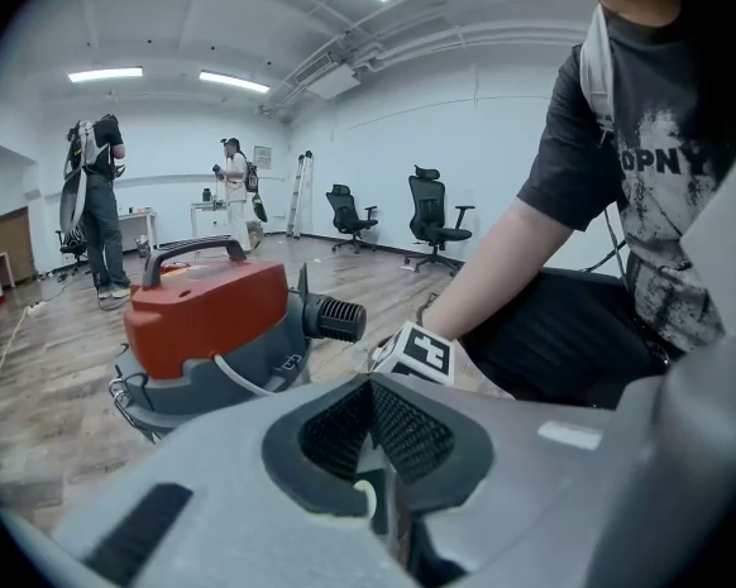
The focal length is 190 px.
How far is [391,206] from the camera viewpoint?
2.79 meters

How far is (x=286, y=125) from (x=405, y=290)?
18.337ft

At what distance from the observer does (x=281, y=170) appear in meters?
4.25

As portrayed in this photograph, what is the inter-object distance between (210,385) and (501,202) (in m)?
2.66

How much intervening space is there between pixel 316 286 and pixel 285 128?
5.26 meters

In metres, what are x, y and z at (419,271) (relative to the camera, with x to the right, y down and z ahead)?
(0.557, -0.245, 2.020)

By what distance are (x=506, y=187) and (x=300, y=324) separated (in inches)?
101.62

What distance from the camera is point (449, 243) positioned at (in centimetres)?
237.7

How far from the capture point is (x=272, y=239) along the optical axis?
3.82 metres

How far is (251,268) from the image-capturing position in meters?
0.21

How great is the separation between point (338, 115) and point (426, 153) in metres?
2.26

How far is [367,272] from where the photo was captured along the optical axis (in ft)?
6.20

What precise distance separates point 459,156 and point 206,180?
5.04 meters

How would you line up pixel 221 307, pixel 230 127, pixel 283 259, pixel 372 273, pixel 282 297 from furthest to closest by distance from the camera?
pixel 230 127
pixel 283 259
pixel 372 273
pixel 282 297
pixel 221 307

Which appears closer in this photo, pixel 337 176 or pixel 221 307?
pixel 221 307

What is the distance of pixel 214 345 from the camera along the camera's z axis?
0.498ft

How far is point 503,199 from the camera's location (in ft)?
5.89

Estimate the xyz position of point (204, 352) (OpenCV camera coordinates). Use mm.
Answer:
(-156, 58, 146)

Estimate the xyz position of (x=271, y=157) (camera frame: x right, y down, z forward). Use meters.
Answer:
(-2.505, -3.526, 3.919)

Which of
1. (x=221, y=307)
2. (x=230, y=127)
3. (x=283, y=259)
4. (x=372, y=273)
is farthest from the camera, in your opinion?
(x=230, y=127)

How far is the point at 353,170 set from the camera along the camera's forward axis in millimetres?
3052

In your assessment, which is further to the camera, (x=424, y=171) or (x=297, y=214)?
(x=297, y=214)

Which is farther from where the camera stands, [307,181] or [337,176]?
[307,181]
